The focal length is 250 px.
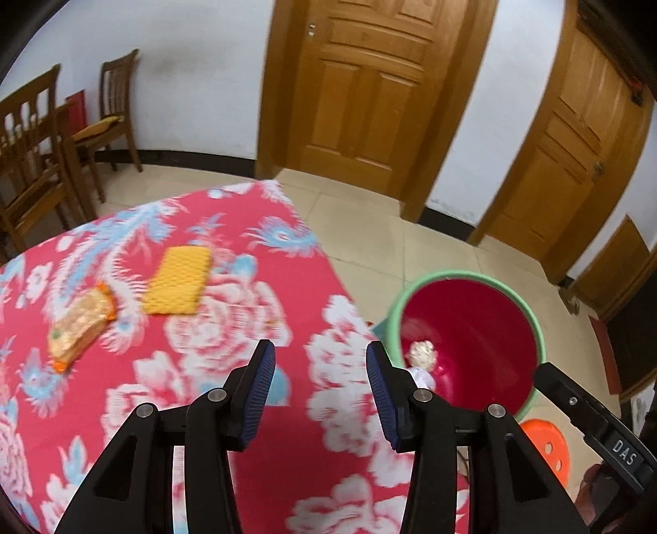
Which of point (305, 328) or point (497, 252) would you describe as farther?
point (497, 252)

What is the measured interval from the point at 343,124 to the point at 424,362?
4.312ft

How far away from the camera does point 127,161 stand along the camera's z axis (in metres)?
1.382

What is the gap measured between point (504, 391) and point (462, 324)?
14.9 centimetres

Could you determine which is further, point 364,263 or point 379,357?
point 364,263

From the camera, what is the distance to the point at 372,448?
0.166 m

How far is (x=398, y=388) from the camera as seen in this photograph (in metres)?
0.083

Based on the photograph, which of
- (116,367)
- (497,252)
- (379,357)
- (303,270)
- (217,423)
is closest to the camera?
(217,423)

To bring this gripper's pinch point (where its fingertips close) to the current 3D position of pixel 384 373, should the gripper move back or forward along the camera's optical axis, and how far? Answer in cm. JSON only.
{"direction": "back", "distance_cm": 3.9}

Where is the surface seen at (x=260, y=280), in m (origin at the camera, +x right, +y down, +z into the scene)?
(-0.064, -0.001, 0.253)

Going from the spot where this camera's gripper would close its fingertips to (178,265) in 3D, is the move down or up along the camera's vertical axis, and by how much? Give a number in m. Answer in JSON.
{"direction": "up", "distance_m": 0.050}

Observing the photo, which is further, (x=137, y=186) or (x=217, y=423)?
(x=137, y=186)

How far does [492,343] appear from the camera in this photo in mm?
361

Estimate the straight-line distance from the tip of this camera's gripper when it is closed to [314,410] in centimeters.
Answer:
8.3

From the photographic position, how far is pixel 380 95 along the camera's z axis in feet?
3.510

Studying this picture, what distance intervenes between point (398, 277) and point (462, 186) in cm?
63.9

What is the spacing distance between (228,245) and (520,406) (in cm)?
42.4

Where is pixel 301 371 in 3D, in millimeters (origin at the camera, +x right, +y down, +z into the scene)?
(-18, 75, 200)

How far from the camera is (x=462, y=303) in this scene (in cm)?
37.6

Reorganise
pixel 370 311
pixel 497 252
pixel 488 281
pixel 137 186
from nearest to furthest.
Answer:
pixel 488 281
pixel 370 311
pixel 137 186
pixel 497 252

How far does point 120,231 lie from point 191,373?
0.237 meters

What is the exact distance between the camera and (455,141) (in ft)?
3.192

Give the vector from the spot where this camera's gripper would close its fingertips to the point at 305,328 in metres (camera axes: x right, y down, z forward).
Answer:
(-0.015, 0.008, 0.097)

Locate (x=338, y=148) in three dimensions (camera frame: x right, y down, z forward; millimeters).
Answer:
(90, -790, 1364)

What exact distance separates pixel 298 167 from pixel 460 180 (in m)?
0.978

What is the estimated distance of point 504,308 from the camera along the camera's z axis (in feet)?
1.068

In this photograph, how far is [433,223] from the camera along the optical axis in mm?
1346
